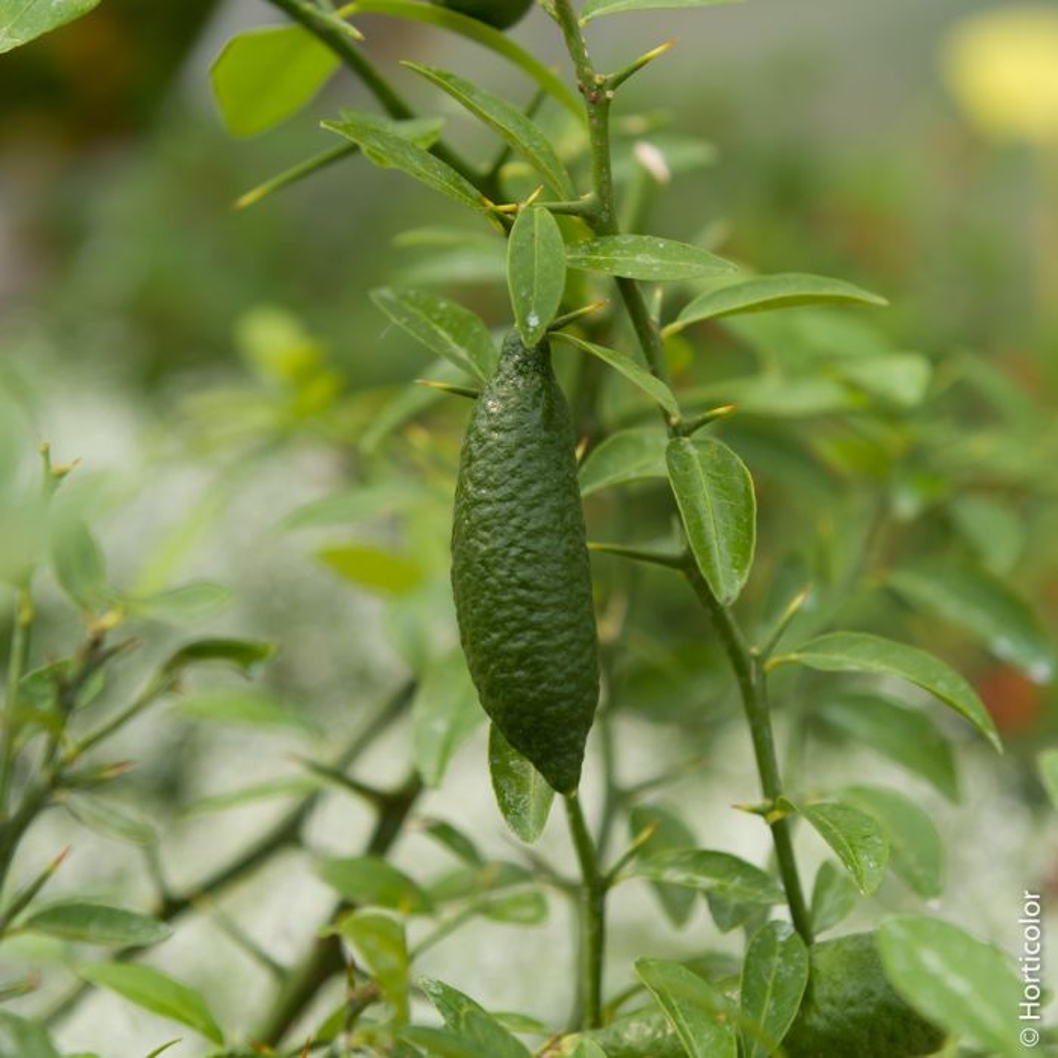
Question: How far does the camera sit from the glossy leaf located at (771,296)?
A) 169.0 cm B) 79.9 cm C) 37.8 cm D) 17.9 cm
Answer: C

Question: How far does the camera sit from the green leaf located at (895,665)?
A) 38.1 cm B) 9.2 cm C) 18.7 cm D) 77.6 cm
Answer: A

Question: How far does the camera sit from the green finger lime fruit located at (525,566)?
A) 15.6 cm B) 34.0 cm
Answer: B

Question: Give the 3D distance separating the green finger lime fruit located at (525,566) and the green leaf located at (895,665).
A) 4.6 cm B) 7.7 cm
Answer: B

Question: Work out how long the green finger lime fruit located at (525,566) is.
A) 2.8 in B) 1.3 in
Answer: A

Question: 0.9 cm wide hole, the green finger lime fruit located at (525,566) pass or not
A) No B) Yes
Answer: A

